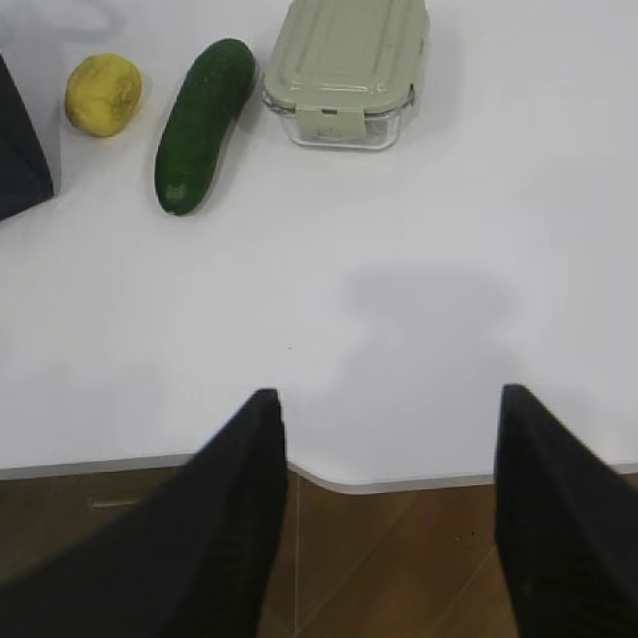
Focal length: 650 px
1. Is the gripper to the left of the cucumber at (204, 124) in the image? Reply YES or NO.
NO
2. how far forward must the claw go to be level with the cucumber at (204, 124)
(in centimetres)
The forward distance from the fingertips along the gripper's axis to the cucumber at (204, 124) is 36.5 centimetres.
